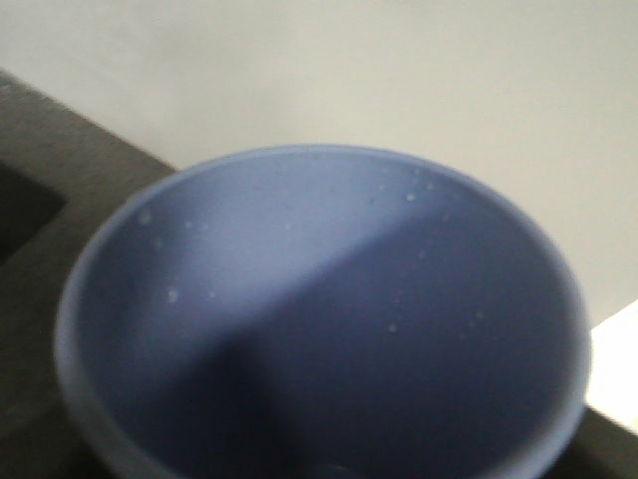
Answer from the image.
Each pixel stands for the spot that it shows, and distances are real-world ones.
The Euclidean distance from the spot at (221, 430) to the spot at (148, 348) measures 0.035 m.
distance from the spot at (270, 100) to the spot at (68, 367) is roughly 0.362 m
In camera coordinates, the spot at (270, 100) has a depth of 0.407 m.
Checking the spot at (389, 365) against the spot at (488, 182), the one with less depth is the spot at (389, 365).
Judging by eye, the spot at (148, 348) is 0.093 m from the camera.
